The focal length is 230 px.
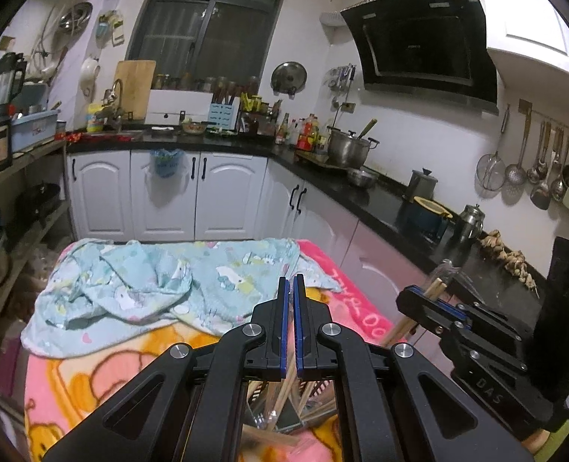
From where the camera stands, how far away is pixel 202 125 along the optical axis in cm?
142.4

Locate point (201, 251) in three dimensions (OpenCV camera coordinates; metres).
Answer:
(-0.223, 0.054, 0.594)

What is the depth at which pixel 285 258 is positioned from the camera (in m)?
0.629

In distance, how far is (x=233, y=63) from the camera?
1.480 metres

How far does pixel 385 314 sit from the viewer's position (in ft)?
2.026

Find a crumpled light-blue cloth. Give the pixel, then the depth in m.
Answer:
[156,284], 0.392 m

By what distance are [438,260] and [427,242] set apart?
0.103 metres

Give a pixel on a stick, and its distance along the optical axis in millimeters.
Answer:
(284, 385), 218 millimeters

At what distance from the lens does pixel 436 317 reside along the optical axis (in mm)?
118

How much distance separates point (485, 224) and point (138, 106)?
220.6 cm

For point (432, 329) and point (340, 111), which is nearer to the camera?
point (432, 329)

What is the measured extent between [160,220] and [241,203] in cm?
52.8

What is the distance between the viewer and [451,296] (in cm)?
43.3

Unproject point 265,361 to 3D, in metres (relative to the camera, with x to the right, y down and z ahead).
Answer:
(-0.006, 0.041, 0.064)

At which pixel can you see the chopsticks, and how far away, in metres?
(436, 288), 0.128 metres

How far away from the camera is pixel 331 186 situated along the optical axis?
0.849 m

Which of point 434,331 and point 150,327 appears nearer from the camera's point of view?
point 434,331

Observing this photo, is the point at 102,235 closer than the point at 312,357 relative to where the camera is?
No

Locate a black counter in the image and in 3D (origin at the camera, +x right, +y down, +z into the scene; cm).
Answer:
(363, 202), at (26.7, -9.8, 75.2)

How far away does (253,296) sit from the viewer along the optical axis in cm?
47.5

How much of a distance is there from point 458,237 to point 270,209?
3.294 feet
